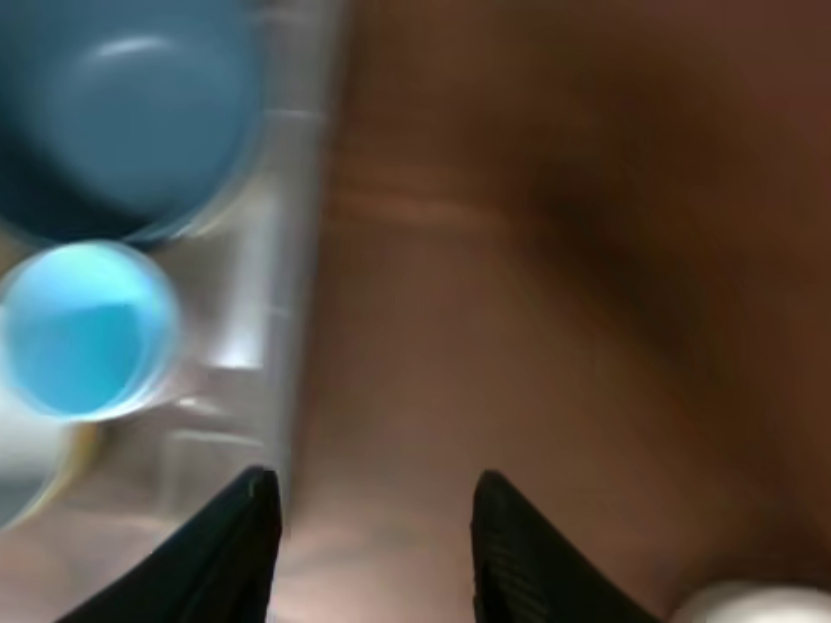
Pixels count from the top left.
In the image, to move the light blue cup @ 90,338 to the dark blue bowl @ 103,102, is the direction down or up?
Up
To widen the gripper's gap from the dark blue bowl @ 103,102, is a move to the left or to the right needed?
Right
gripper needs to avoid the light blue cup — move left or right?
Right
